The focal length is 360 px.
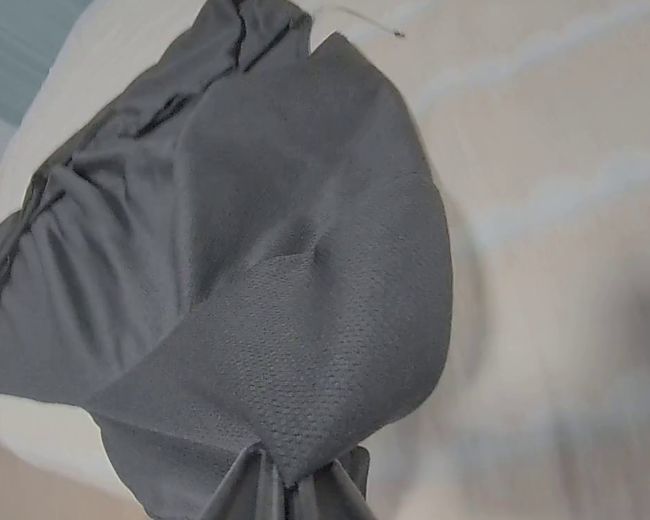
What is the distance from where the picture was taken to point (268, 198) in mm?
181

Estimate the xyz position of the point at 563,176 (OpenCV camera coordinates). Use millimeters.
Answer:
(96, -33, 131)

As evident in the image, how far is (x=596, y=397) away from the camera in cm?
10.3

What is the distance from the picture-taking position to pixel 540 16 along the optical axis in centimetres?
15.5

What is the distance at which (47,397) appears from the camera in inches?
9.62

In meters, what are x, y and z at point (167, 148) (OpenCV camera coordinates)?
(-0.116, -0.084, 0.247)

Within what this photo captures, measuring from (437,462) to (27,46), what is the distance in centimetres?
238.6

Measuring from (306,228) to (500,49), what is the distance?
135mm

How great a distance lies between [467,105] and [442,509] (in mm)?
170

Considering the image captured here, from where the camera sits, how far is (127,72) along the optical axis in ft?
1.30

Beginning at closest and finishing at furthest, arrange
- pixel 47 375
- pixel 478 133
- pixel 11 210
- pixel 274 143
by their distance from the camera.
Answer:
pixel 478 133
pixel 274 143
pixel 47 375
pixel 11 210

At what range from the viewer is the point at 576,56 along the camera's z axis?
14.1 cm

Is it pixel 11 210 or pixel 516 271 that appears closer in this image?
pixel 516 271

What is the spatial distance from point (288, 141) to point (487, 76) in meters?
0.11

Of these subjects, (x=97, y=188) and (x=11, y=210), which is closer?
(x=97, y=188)

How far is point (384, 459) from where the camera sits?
13.1cm

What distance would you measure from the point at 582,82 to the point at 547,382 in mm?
128

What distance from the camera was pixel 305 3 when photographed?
0.824 ft

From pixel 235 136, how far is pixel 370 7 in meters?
0.13

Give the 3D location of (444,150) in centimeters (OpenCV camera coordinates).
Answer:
(5.5, -4.9, 15.9)

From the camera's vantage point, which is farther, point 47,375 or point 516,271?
point 47,375

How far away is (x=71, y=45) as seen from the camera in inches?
32.86

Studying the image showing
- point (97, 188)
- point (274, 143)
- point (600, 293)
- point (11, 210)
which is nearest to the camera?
point (600, 293)
